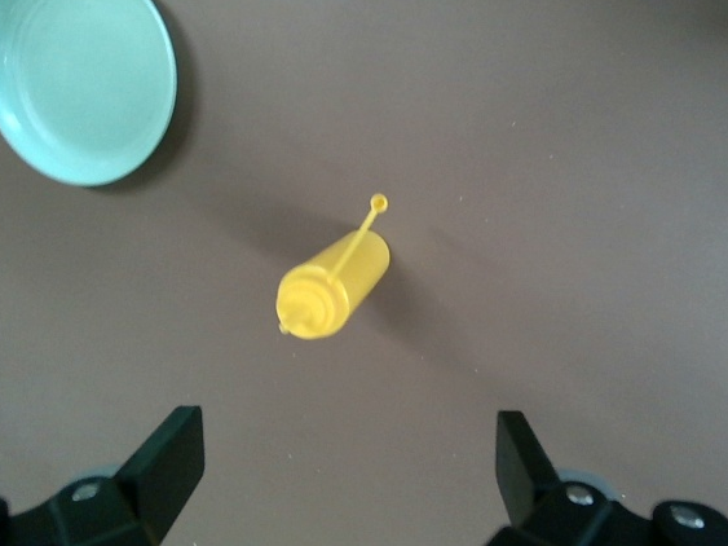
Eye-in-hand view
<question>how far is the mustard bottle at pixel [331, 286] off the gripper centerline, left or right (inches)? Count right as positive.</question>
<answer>-0.8</answer>
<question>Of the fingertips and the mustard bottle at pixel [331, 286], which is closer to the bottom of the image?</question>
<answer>the fingertips</answer>
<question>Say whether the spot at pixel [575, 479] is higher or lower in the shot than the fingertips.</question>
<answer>lower</answer>
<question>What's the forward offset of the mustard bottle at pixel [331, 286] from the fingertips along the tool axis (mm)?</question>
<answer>144</answer>
